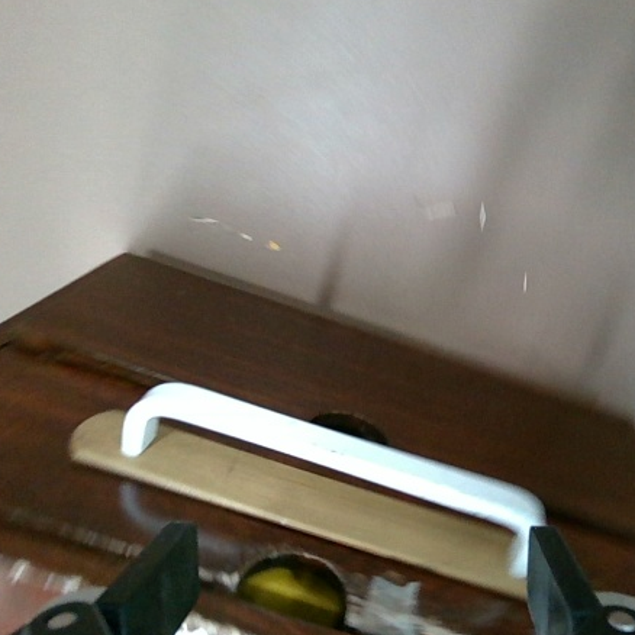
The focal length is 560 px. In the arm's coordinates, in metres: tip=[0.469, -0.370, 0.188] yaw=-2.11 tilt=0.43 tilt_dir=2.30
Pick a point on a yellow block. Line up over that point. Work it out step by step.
Yellow block: at (284, 589)
Where the gripper would land: (385, 450)
Gap right in the picture ≈ -0.029 m
Gap up in the picture ≈ -0.030 m
Picture right, in the arm's axes = (cos(yaw), sin(yaw)) = (cos(-2.11), sin(-2.11)) = (-0.513, -0.858)
Picture up, in the arm's axes = (-sin(yaw), cos(yaw)) = (0.858, -0.513)
Move = gap right × picture right + gap up × picture up = -0.029 × (-0.513, -0.858) + (-0.030) × (0.858, -0.513) = (-0.011, 0.040) m
New position = tip + move = (0.469, -0.370) + (-0.011, 0.040) = (0.458, -0.330) m
Distance to move = √((-0.011)² + 0.040²) = 0.041 m
Already lined up (within 0.02 m)? 0.041 ≥ 0.02, so no
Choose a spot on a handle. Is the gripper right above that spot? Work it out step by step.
Handle: at (338, 451)
Where the gripper would land: (385, 450)
Gap right in the picture ≈ -0.016 m
Gap up in the picture ≈ 0.000 m
Picture right, in the arm's axes = (cos(yaw), sin(yaw)) = (cos(-2.11), sin(-2.11)) = (-0.513, -0.858)
Picture up, in the arm's axes = (-sin(yaw), cos(yaw)) = (0.858, -0.513)
Move = gap right × picture right + gap up × picture up = -0.016 × (-0.513, -0.858) + 0.000 × (0.858, -0.513) = (0.008, 0.014) m
New position = tip + move = (0.469, -0.370) + (0.008, 0.014) = (0.477, -0.356) m
Distance to move = √(0.008² + 0.014²) = 0.016 m
Lined up (within 0.02 m)? 0.016 < 0.02, so yes
